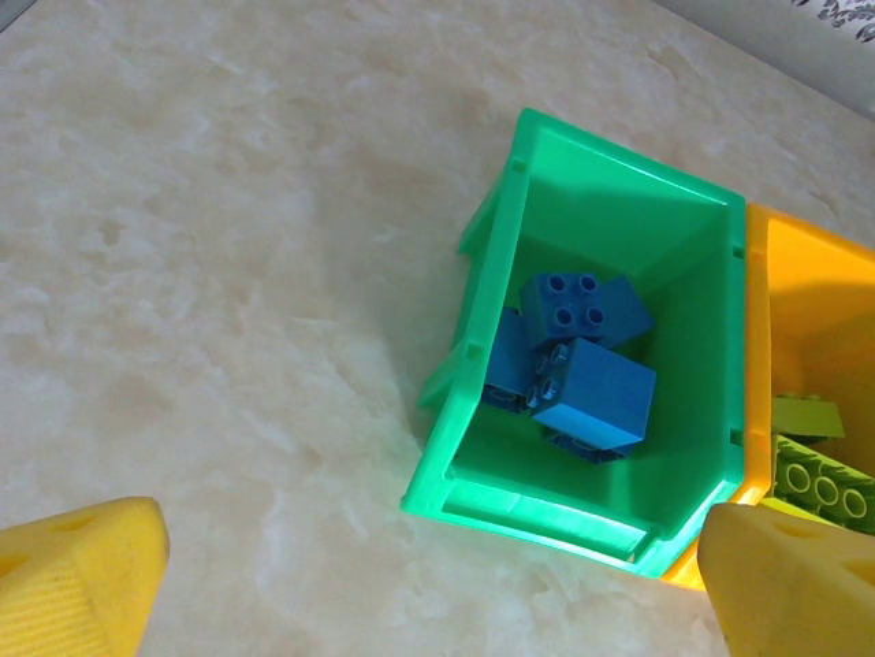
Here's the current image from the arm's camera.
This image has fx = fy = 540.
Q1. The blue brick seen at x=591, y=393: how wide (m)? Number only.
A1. 0.049

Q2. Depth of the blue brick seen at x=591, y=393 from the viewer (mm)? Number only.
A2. 218

